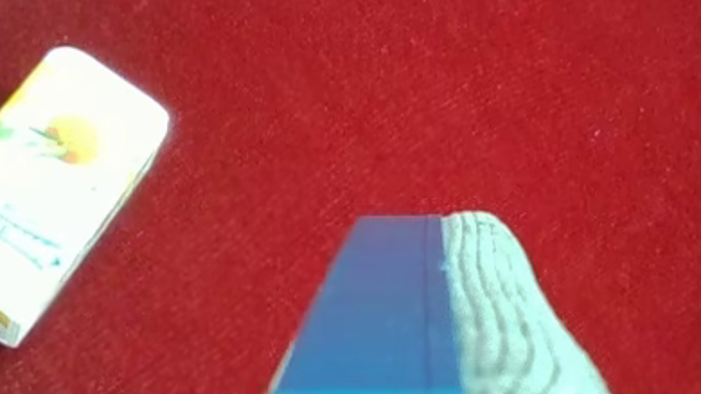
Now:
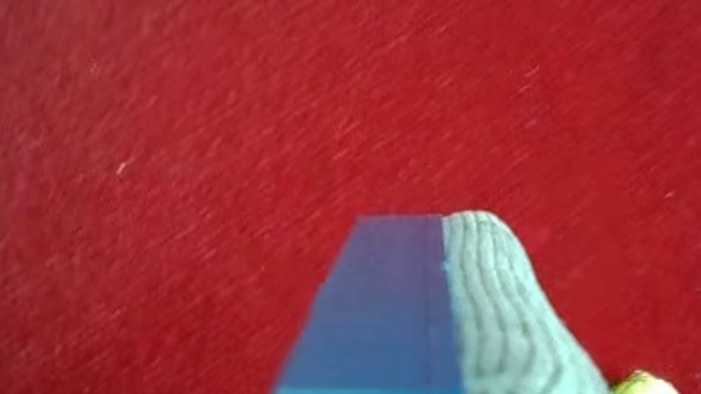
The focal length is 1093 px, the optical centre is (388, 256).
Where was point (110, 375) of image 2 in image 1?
out of view
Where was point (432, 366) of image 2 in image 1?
moved
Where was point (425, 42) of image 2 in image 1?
out of view
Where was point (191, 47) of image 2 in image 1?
out of view
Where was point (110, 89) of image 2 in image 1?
out of view
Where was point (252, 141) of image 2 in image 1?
out of view
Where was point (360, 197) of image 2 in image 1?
out of view
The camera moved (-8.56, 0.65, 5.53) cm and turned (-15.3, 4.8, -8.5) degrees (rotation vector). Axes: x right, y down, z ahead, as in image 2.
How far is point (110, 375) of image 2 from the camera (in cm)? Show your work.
Same point in image 1: out of view, so can't triangulate
Estimated depth ≈ 26.1 cm
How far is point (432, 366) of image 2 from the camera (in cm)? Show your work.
Same point in image 1: it moved, so can't triangulate
Estimated depth ≈ 7.9 cm
